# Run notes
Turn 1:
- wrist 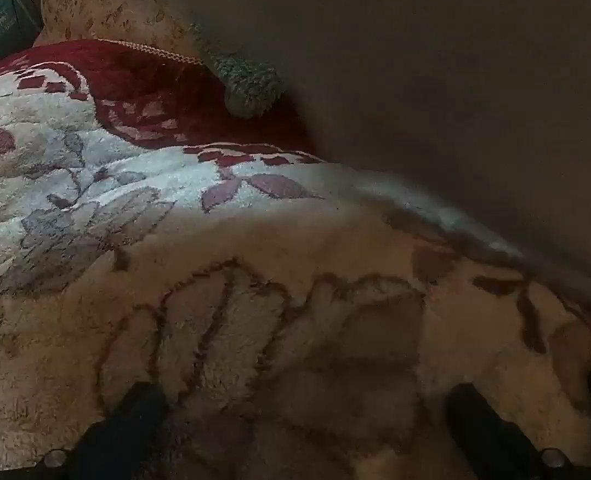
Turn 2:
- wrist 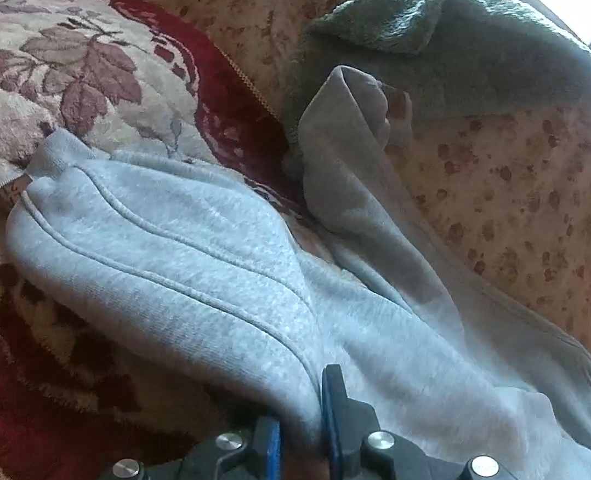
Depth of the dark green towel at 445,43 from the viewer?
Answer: About 43 cm
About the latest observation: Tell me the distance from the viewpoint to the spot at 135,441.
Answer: About 13 cm
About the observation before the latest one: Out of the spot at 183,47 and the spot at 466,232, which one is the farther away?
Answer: The spot at 183,47
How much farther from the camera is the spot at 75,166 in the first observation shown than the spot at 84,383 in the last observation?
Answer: 12 cm
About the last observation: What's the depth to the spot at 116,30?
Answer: About 32 cm
